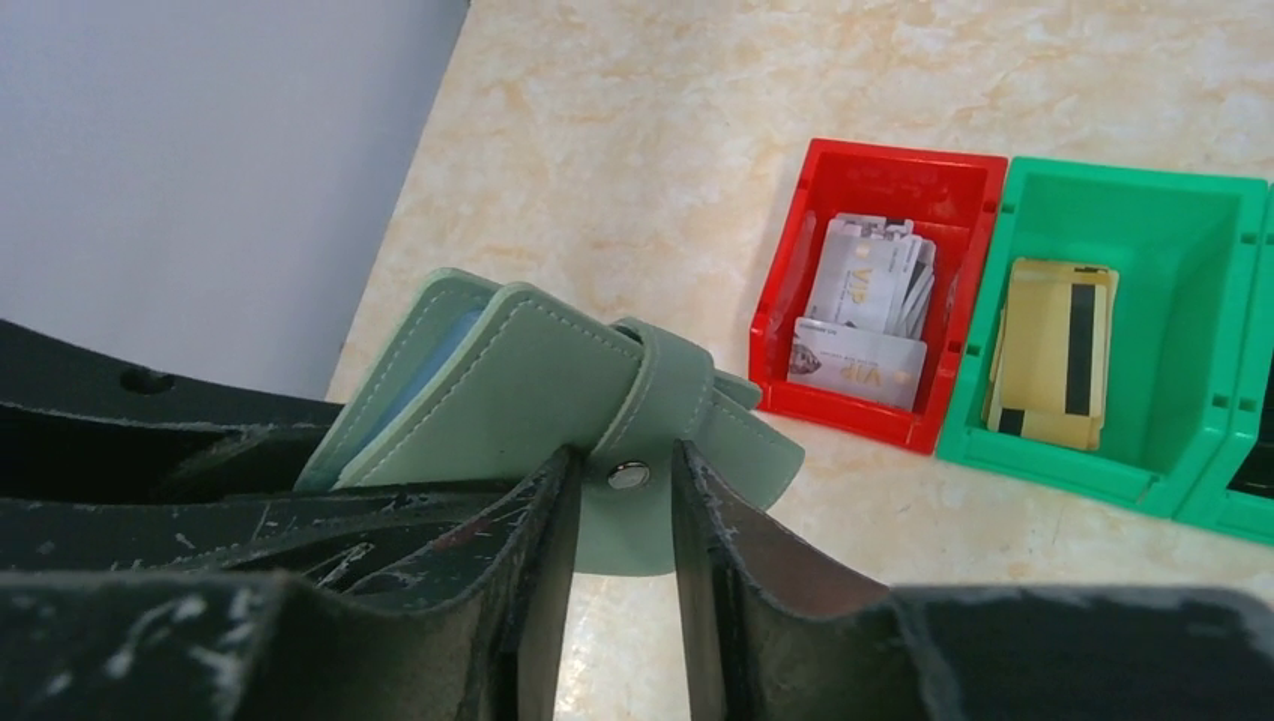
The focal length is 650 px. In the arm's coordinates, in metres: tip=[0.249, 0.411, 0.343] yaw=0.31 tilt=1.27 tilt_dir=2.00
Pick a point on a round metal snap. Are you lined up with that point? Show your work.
Round metal snap: pixel (630, 473)
Going straight down, the gripper lands at: (620, 454)
Error right in the image ≈ 0.002 m
Error up in the image ≈ -0.004 m
Image right, in the arm's axes = (cos(yaw), sin(yaw)) = (cos(0.31), sin(0.31)) = (0.952, 0.305)
Image up, in the arm's axes = (-sin(yaw), cos(yaw)) = (-0.305, 0.952)
Move = error right × image right + error up × image up = 0.002 × (0.952, 0.305) + (-0.004) × (-0.305, 0.952) = (0.003, -0.003) m
Goal = tip + move = (0.249, 0.411) + (0.003, -0.003) = (0.252, 0.408) m
Distance to move = √(0.003² + (-0.003)²) = 0.004 m
Lined up (within 0.02 m)? 0.004 < 0.02, so yes
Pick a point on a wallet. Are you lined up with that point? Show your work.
Wallet: pixel (507, 379)
Going straight down, the gripper lands at: (620, 454)
Error right in the image ≈ -0.009 m
Error up in the image ≈ 0.008 m
Image right, in the arm's axes = (cos(yaw), sin(yaw)) = (cos(0.31), sin(0.31)) = (0.952, 0.305)
Image up, in the arm's axes = (-sin(yaw), cos(yaw)) = (-0.305, 0.952)
Move = error right × image right + error up × image up = -0.009 × (0.952, 0.305) + 0.008 × (-0.305, 0.952) = (-0.011, 0.005) m
Goal = tip + move = (0.249, 0.411) + (-0.011, 0.005) = (0.238, 0.416) m
Distance to move = √((-0.011)² + 0.005²) = 0.012 m
Lined up (within 0.02 m)? 0.012 < 0.02, so yes
